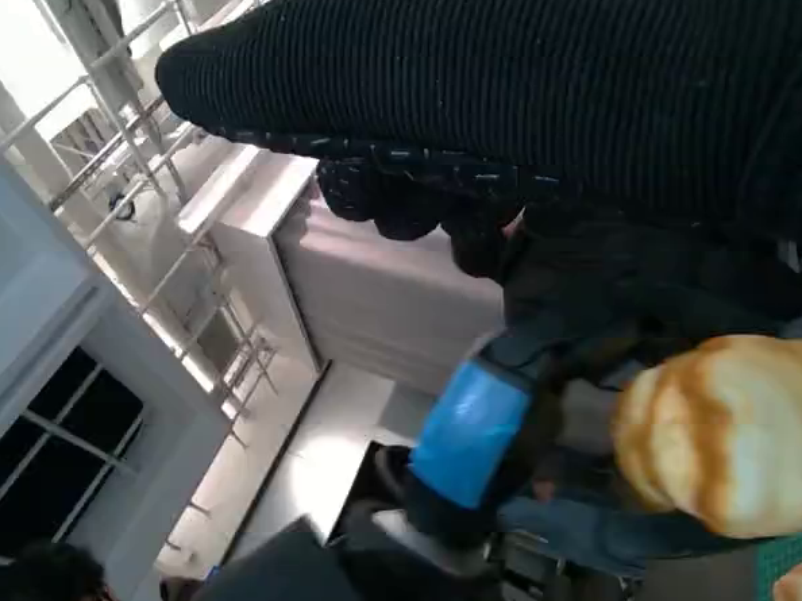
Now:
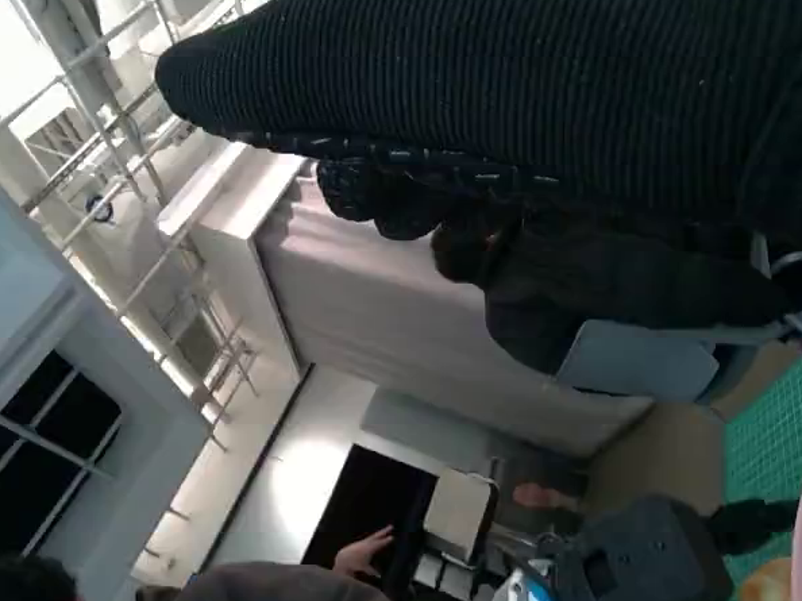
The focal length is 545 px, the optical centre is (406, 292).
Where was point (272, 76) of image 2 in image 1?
on the gripper
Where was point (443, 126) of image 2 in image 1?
on the gripper
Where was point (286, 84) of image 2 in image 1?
on the gripper
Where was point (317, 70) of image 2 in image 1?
on the gripper
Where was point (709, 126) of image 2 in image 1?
on the gripper
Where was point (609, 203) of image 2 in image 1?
on the gripper
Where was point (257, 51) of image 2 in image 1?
on the gripper
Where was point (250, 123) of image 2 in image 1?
on the gripper
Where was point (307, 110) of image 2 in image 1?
on the gripper
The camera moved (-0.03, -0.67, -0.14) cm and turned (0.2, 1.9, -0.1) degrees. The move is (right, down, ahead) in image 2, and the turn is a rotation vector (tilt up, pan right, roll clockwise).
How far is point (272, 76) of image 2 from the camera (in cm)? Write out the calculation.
Same point in image 1: it moves with the camera, so can't triangulate
Depth by eye: about 7.2 cm
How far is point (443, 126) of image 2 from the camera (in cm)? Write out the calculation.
Same point in image 1: it moves with the camera, so can't triangulate
Depth by eye: about 6.6 cm
